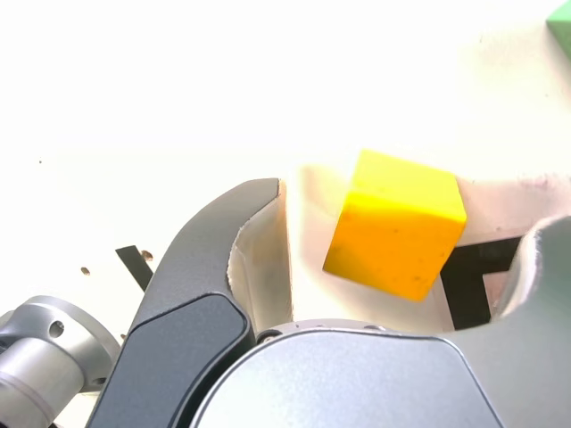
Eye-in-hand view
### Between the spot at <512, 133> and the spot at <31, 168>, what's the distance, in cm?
26.0 cm.

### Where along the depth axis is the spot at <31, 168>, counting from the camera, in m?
0.216 m.

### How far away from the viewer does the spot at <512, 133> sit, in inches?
5.2 in.

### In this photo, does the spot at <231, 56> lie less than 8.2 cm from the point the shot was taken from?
No.

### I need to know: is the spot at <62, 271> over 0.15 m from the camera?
Yes.

